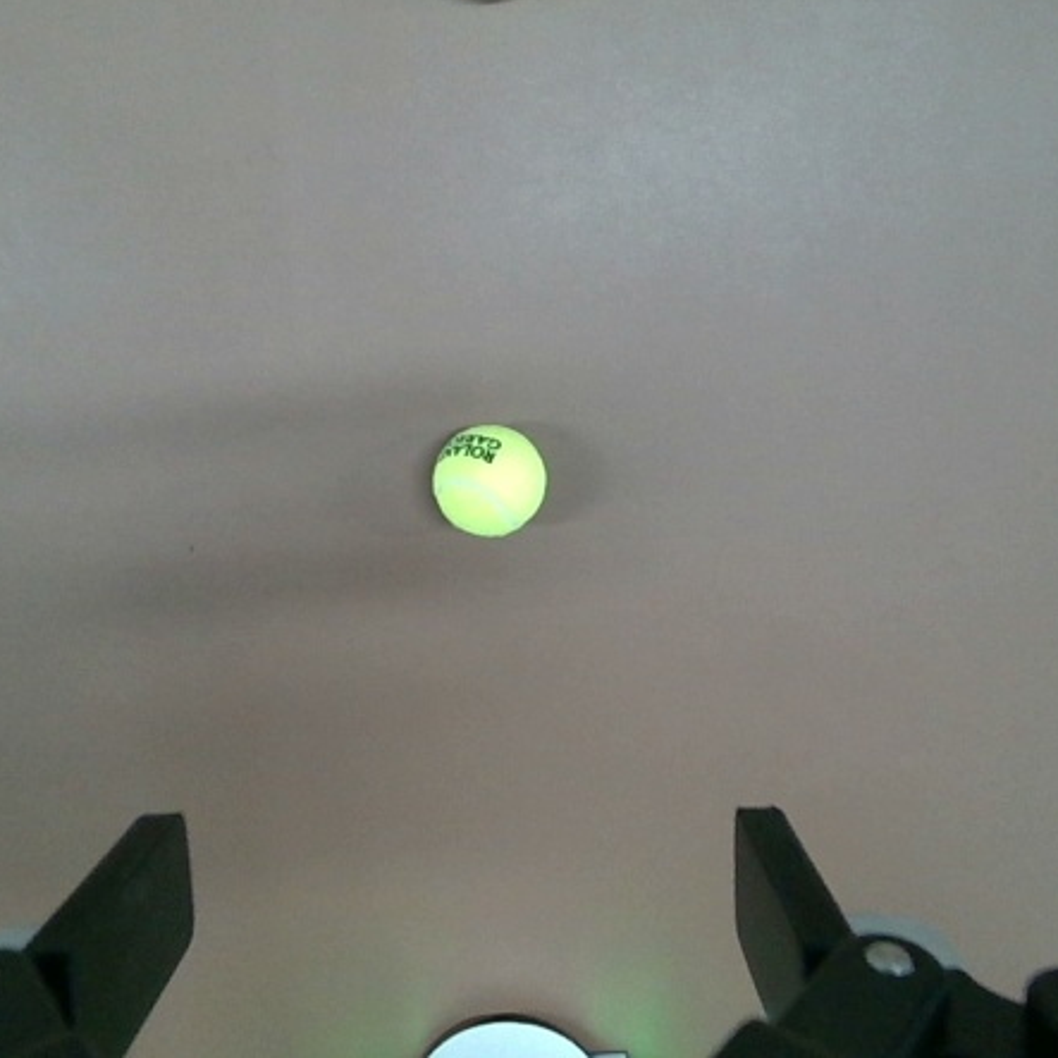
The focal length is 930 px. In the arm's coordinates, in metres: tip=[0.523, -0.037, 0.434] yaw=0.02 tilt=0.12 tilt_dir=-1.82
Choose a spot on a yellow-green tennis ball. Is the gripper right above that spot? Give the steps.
Yellow-green tennis ball: pixel (488, 471)
Where the gripper would land: (519, 433)
Gap right in the image ~ -0.017 m
Gap up in the image ~ -0.018 m
Image right, in the arm's axes = (cos(yaw), sin(yaw)) = (cos(0.02), sin(0.02)) = (1.000, 0.020)
Image up, in the arm's axes = (-sin(yaw), cos(yaw)) = (-0.020, 1.000)
Move = gap right * image right + gap up * image up = -0.017 * (1.000, 0.020) + (-0.018) * (-0.020, 1.000) = (-0.017, -0.018) m
New position = tip + move = (0.523, -0.037) + (-0.017, -0.018) = (0.506, -0.055) m
Distance to move = sqrt((-0.017)**2 + (-0.018)**2) = 0.025 m
Lined up (within 0.02 m)? 0.025 >= 0.02, so no
